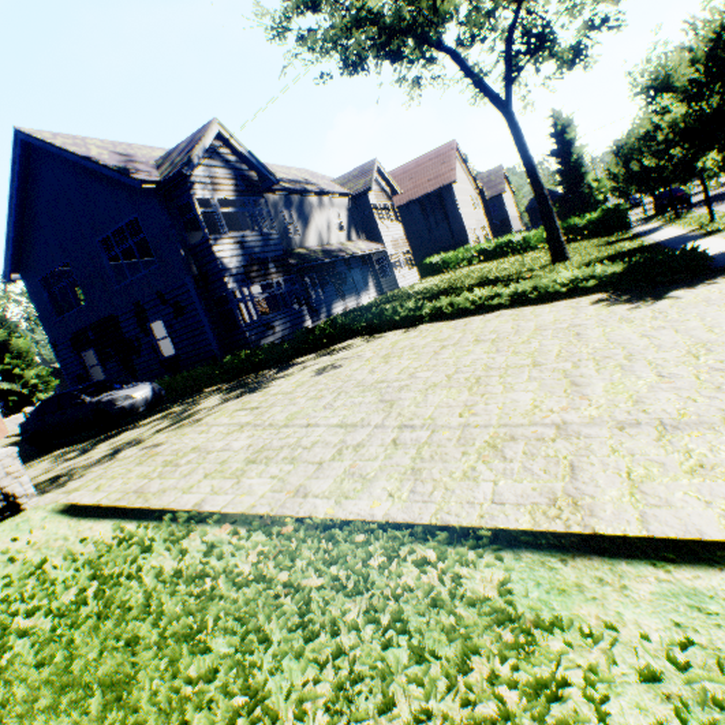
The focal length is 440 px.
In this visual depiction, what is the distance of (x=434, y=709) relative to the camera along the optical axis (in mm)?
2492

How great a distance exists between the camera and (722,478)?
3.40 meters

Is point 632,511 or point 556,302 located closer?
point 632,511

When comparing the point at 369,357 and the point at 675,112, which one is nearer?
the point at 369,357

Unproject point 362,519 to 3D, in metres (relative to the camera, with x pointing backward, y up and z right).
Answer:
(-4.25, -1.48, 0.00)

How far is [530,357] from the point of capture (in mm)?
7615

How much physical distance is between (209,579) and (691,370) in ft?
19.3

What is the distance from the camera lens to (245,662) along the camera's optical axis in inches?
122

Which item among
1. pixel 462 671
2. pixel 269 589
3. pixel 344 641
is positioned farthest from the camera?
pixel 269 589

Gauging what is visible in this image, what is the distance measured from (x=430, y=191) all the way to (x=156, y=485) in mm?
37275

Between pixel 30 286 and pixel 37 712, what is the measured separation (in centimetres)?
2227

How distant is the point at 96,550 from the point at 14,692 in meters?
1.87

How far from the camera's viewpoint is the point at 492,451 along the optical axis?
4.74 m

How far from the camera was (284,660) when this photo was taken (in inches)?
120

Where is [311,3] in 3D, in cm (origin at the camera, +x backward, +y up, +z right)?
(-1862, 1604, -226)

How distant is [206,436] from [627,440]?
6.59 metres

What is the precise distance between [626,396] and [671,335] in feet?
8.30

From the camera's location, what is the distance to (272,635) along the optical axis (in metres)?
3.28

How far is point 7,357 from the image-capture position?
45629 mm

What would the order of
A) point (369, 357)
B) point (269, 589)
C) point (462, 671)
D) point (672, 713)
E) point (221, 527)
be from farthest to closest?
point (369, 357) > point (221, 527) > point (269, 589) > point (462, 671) > point (672, 713)

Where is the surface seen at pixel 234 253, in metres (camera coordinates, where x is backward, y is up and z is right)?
(-16.21, 4.15, -4.84)

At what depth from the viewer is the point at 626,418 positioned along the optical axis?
4.67m

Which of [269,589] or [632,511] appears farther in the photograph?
[269,589]
